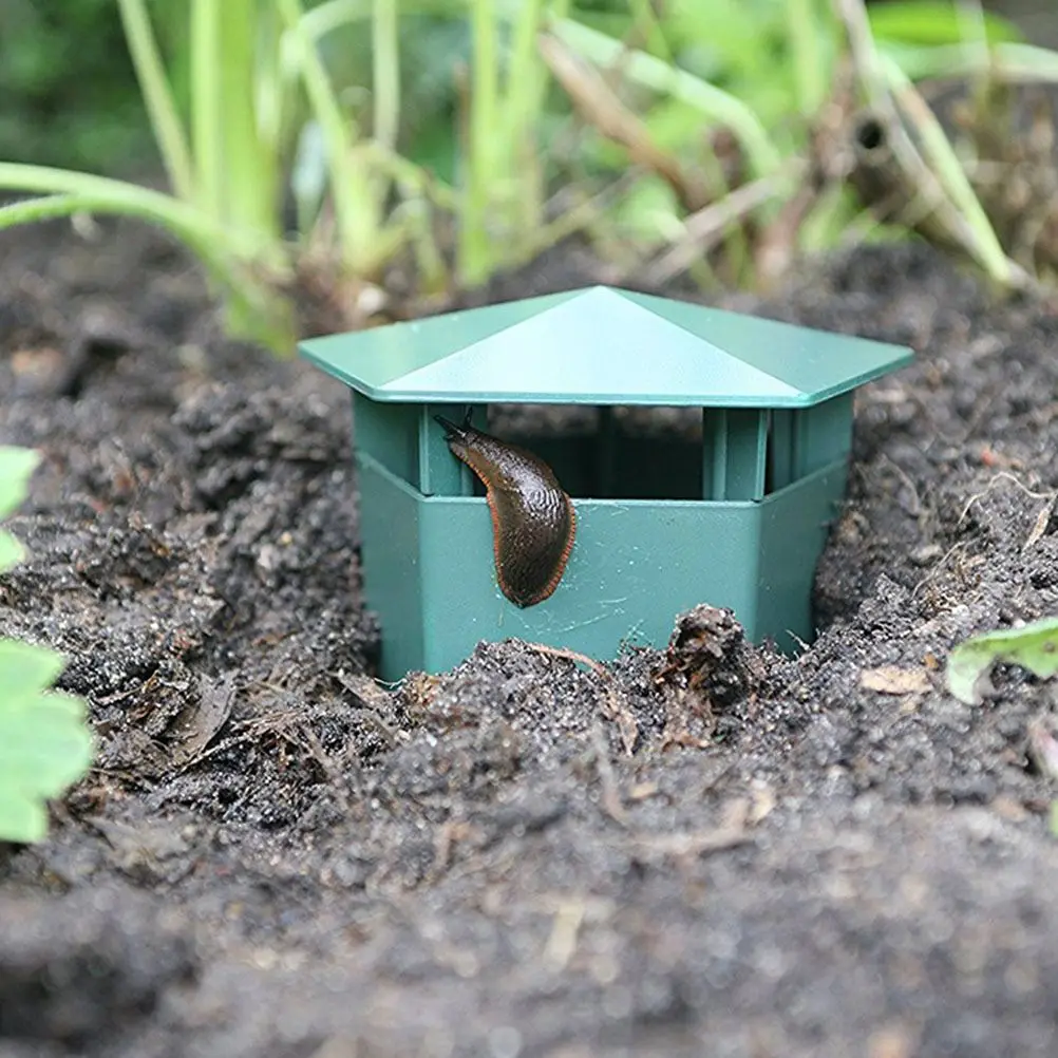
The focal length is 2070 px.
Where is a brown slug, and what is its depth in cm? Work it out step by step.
Location: (518, 512)
Opposite edges: (468, 415), (552, 590)
Apparent size = sqrt((552 - 468)^2 + (590 - 415)^2) = 194 px
Actual size ≈ 4.3 cm
Distance = focal length * actual size / apparent size = 2070 * 4.3 / 194 = 45.9 cm
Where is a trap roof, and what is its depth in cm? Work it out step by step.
Location: (600, 355)
Opposite edges: (304, 355), (909, 359)
Apparent size = sqrt((909 - 304)^2 + (359 - 355)^2) = 605 px
Actual size ≈ 13.6 cm
Distance = focal length * actual size / apparent size = 2070 * 13.6 / 605 = 46.5 cm
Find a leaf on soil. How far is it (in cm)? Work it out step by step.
Location: (202, 719)
Opposite edges: (173, 766), (228, 675)
Apparent size = sqrt((228 - 173)^2 + (766 - 675)^2) = 106 px
Actual size ≈ 2.4 cm
Distance = focal length * actual size / apparent size = 2070 * 2.4 / 106 = 46.9 cm
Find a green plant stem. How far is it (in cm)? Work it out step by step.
Location: (677, 90)
Opposite edges: (552, 20), (780, 155)
Apparent size = sqrt((780 - 552)^2 + (155 - 20)^2) = 265 px
Actual size ≈ 9.0 cm
Distance = focal length * actual size / apparent size = 2070 * 9.0 / 265 = 70.3 cm
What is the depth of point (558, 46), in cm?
68.7
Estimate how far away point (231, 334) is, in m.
0.699
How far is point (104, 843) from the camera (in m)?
0.413
